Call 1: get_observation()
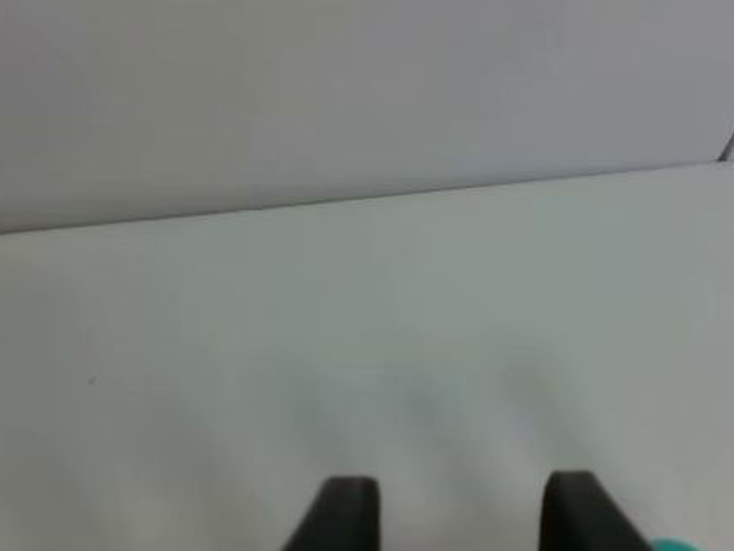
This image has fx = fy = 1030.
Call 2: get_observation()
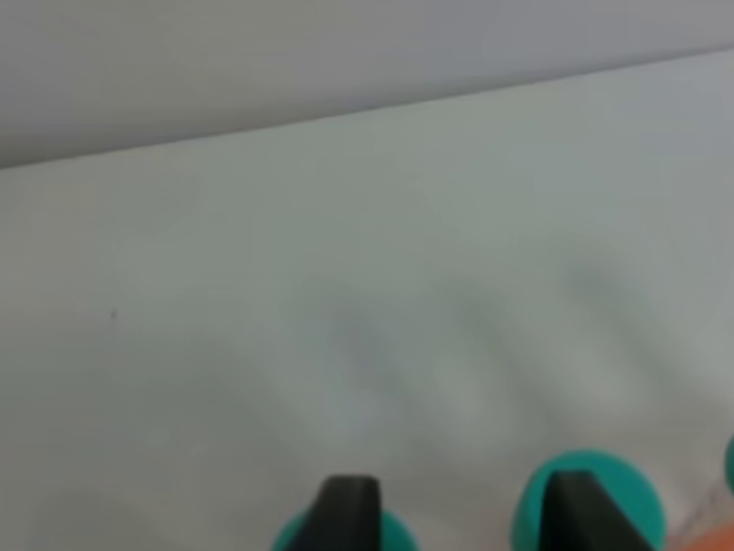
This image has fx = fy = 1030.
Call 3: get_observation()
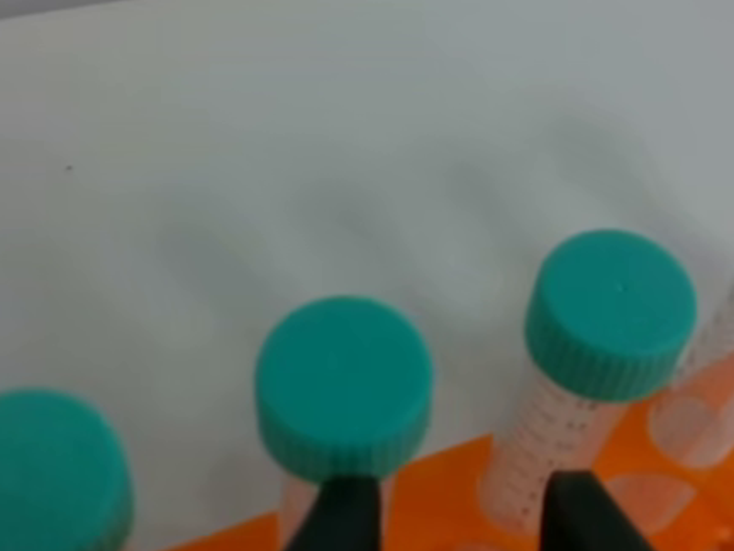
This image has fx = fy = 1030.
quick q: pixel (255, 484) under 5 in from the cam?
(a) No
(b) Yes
(a)
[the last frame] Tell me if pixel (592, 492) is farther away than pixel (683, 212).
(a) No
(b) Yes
(a)
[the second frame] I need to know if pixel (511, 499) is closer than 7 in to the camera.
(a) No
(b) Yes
(a)
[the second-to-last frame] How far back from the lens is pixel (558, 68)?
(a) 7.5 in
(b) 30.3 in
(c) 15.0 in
(c)
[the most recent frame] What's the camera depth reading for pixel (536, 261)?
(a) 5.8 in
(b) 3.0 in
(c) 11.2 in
(c)
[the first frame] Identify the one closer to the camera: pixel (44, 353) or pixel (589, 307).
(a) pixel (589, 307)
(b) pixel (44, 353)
(b)
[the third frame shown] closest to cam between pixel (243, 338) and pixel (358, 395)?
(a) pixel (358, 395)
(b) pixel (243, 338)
(a)
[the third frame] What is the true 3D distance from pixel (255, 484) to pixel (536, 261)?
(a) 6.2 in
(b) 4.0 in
(b)
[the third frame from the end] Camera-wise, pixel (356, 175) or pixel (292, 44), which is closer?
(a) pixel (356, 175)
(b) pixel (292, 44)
(b)
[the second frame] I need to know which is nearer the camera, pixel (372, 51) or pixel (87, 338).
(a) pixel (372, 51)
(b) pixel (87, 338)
(b)
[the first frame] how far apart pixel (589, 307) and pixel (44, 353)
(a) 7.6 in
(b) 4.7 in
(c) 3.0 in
(a)
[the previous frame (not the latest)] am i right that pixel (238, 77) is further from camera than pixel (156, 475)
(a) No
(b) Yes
(b)
